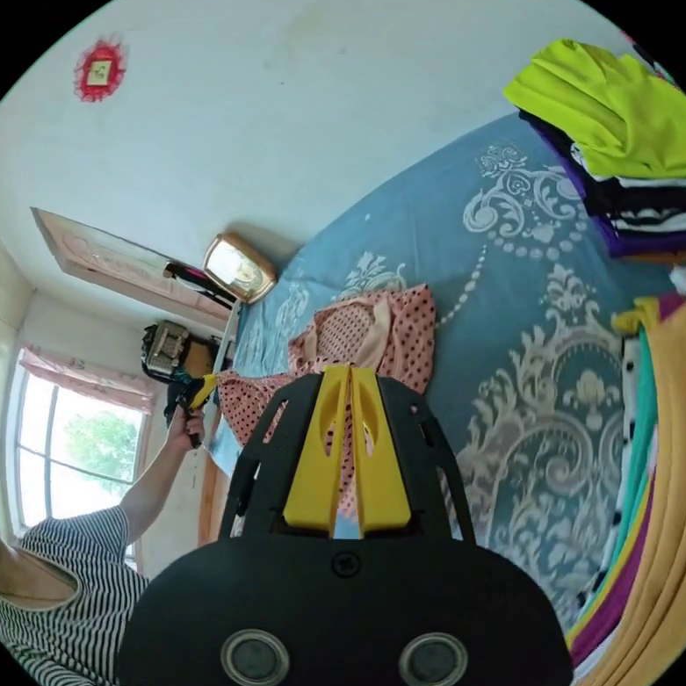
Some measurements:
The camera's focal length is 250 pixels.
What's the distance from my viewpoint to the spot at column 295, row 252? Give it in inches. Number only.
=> 48
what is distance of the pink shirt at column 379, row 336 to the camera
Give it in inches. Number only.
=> 20
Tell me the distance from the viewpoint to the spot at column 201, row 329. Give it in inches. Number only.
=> 106
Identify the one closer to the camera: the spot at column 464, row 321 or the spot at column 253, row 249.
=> spot at column 464, row 321
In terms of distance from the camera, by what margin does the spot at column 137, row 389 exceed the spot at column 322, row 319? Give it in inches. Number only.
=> 79
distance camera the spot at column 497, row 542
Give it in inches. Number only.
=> 8
